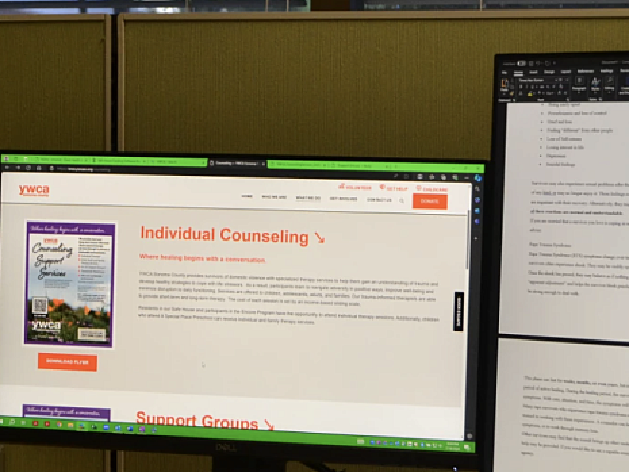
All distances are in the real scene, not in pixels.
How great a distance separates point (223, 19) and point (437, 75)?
10.8 inches

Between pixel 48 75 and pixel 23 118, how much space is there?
64 millimetres

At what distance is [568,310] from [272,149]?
0.46 meters

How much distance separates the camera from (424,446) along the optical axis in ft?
4.38

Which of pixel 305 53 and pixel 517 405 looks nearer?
pixel 517 405

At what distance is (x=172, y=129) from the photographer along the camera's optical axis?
5.16ft

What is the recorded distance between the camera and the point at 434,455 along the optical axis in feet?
4.37

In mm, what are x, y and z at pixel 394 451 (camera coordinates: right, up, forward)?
(87, -235, 1341)

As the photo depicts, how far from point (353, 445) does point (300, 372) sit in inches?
3.9

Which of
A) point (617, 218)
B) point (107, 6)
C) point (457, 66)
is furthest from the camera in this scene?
point (107, 6)

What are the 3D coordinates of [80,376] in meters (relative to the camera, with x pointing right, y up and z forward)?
(-0.27, -0.16, 1.40)

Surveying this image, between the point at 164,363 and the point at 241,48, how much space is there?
1.39 ft

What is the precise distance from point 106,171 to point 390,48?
0.39 meters

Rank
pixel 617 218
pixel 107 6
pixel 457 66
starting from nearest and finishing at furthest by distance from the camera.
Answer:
pixel 617 218 → pixel 457 66 → pixel 107 6

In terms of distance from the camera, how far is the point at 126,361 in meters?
1.39

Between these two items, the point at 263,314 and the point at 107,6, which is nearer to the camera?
the point at 263,314

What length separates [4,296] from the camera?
4.64 feet

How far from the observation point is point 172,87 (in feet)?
5.16

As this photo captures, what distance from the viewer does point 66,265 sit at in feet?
4.60

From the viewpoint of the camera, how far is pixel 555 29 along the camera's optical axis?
151 cm

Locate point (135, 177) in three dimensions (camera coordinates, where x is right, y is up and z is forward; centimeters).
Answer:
(-20, 7, 139)

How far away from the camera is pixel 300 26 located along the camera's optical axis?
1.55m
